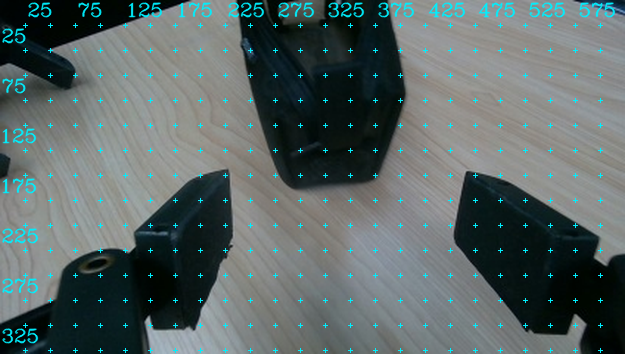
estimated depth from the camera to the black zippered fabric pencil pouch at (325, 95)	13.3 cm
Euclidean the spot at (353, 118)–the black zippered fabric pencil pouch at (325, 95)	1.8 cm
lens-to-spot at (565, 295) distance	6.9 cm
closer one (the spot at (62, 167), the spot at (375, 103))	the spot at (375, 103)
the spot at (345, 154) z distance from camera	16.3 cm
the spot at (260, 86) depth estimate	14.3 cm
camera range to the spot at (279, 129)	14.6 cm
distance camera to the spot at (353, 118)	14.3 cm
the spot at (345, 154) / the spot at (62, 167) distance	18.5 cm
